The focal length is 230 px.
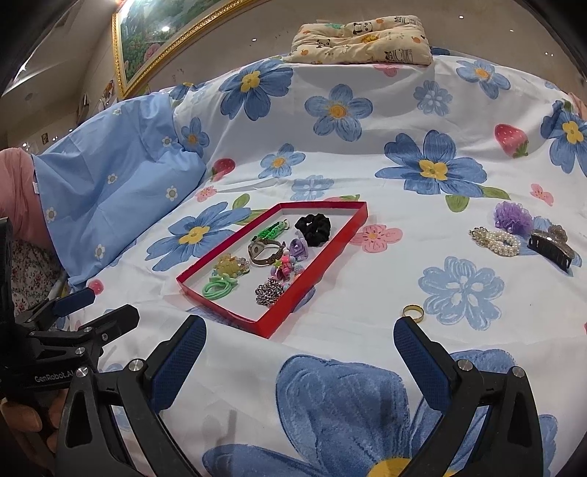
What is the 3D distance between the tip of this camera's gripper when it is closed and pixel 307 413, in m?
0.08

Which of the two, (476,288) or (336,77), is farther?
(336,77)

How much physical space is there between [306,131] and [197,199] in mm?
402

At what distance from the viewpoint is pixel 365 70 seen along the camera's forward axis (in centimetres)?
44.3

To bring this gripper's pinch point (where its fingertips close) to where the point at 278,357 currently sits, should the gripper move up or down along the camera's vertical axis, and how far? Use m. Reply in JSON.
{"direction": "down", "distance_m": 0.049}

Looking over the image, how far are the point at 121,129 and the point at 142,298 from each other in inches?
31.40

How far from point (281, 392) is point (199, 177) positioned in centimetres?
80.9

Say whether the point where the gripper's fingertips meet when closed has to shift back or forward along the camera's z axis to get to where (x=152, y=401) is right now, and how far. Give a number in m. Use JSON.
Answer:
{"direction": "back", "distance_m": 0.076}

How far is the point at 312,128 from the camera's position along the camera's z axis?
568mm

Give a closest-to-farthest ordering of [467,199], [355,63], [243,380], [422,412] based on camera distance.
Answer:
[422,412] < [243,380] < [467,199] < [355,63]

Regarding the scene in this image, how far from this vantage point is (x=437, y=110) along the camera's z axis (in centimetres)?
42.9

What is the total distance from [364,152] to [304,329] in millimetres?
506

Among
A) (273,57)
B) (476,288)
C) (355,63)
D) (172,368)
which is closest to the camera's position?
(172,368)

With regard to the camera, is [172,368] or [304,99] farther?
[304,99]

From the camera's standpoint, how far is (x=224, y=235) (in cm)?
46.4

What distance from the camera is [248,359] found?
174mm

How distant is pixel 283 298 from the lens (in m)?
0.23

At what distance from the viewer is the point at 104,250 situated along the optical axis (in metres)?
0.48

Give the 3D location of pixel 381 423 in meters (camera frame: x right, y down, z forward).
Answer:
(0.057, 0.117, 0.113)

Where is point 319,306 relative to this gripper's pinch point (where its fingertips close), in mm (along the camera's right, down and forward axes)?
(23, 24, 115)

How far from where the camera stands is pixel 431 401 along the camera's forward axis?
6.3cm

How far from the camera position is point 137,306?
25.0cm

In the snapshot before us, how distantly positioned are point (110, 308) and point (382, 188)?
1.973 ft

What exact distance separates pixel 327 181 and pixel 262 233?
0.22 meters

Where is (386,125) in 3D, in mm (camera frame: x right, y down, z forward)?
(233, -333, 498)

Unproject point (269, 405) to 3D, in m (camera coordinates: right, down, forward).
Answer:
(-0.022, 0.119, 0.145)

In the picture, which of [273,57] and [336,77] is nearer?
[336,77]
